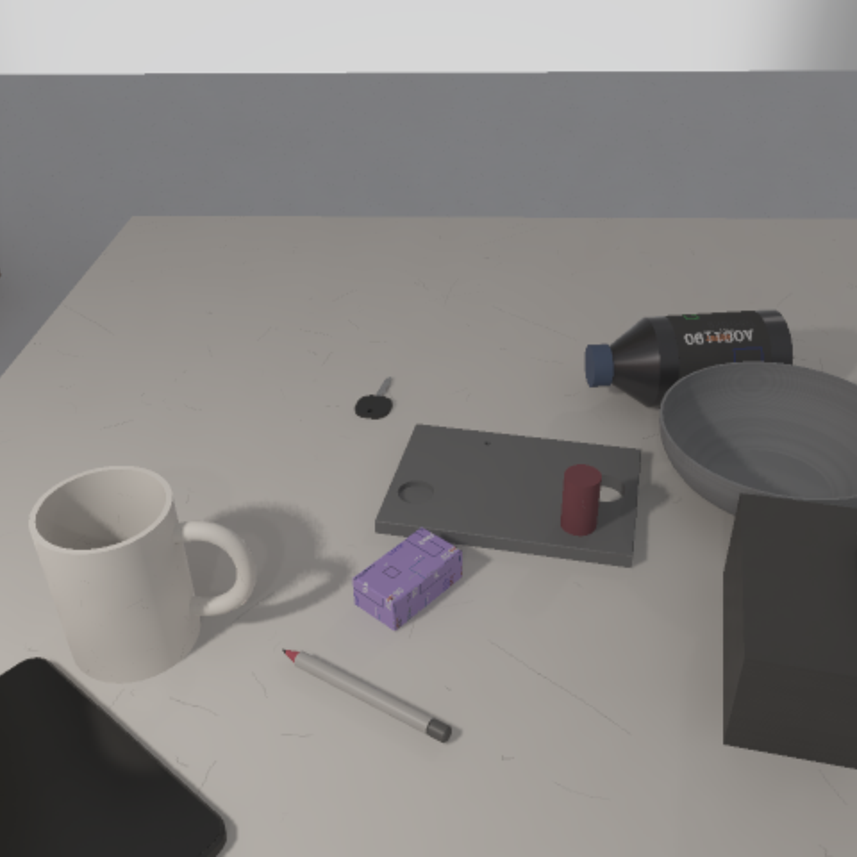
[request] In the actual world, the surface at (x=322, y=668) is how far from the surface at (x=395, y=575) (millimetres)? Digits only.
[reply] 65
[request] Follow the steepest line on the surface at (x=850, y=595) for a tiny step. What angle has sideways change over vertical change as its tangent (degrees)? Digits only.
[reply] 90
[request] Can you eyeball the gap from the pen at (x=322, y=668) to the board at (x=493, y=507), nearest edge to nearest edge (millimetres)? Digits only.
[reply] 104
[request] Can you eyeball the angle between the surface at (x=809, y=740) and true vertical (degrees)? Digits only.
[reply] 0
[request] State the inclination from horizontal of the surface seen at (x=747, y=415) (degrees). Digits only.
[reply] 44
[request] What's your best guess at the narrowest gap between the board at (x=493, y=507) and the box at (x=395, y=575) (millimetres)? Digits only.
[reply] 12
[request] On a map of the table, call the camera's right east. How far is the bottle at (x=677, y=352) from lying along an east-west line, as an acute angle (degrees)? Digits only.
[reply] 5
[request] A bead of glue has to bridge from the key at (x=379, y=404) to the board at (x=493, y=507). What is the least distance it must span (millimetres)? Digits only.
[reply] 32
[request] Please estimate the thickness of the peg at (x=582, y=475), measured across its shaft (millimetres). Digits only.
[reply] 21
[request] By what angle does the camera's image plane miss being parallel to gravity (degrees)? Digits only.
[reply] 35
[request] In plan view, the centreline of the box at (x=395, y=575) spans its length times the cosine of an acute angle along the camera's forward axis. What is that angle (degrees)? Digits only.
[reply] 43
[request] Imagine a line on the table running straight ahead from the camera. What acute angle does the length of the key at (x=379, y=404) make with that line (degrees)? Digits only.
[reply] 17
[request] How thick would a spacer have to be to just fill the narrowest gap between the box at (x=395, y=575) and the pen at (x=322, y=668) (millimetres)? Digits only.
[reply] 40
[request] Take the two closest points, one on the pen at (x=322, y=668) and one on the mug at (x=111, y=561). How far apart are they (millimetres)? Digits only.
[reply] 31
